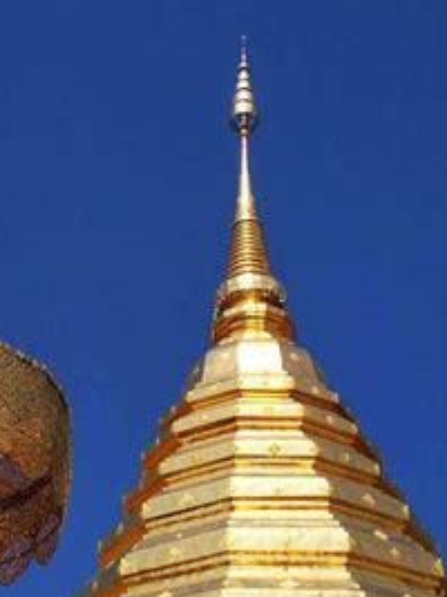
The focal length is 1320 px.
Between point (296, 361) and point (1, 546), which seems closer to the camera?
point (1, 546)

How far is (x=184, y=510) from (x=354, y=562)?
2020 mm

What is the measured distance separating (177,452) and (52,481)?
8388 millimetres

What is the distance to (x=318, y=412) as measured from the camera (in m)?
15.5

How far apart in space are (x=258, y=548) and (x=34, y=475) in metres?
6.58

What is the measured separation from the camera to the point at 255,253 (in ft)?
61.0

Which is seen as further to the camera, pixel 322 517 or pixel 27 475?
pixel 322 517

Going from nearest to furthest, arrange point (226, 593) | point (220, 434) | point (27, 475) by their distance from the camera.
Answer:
1. point (27, 475)
2. point (226, 593)
3. point (220, 434)

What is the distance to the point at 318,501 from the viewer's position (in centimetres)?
1377

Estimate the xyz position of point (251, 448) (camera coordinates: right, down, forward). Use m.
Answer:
(0.31, 1.66, 14.61)

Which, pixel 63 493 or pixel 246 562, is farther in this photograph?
pixel 246 562

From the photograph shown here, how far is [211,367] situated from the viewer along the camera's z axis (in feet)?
53.8

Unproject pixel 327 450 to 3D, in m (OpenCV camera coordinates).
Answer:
(1.16, 1.70, 14.76)

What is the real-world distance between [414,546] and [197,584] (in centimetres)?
270

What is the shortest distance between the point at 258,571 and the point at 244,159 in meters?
8.86

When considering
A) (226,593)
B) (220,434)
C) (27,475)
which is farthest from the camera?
(220,434)

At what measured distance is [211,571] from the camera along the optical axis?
42.4 feet

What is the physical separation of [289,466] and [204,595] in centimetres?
245

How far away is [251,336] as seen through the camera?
55.3 ft

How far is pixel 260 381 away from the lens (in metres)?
15.7

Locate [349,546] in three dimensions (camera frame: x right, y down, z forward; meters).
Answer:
(1.26, 2.47, 13.06)

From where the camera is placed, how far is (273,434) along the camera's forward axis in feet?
48.8

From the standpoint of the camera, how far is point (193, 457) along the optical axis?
14862mm
